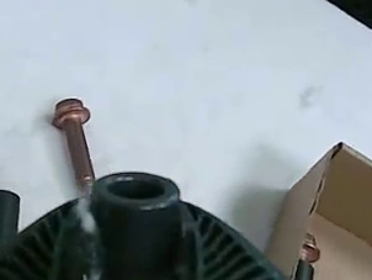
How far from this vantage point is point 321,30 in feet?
1.45

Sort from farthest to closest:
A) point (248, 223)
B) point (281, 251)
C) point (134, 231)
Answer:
point (248, 223) > point (281, 251) > point (134, 231)

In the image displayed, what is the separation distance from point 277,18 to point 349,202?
0.18m

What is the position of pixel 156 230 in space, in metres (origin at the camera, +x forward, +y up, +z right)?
(0.116, -0.019, -0.006)

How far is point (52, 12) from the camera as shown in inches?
13.58

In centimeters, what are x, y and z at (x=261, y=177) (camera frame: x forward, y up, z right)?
(32.9, -2.2, 4.4)

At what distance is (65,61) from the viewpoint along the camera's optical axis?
1.069 ft

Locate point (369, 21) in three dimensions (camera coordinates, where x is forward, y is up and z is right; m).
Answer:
(0.706, 0.148, 0.230)

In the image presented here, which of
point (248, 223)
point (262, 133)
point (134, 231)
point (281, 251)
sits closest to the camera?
point (134, 231)

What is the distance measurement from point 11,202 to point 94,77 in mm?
106

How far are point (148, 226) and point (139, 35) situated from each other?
0.26 meters

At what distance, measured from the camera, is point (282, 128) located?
35.9cm

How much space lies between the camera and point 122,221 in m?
0.11

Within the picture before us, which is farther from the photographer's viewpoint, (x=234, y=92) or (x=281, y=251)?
(x=234, y=92)

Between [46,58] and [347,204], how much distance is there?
19.0 cm

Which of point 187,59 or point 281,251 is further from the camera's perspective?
point 187,59

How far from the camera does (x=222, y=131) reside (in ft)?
1.11

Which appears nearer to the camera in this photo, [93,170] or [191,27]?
[93,170]

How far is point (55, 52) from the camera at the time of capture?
326 millimetres

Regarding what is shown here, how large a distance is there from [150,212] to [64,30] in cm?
25.0

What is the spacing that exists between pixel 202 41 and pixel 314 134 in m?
0.10

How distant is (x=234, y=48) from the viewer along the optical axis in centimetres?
38.9

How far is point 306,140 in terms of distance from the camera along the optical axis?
0.36 meters
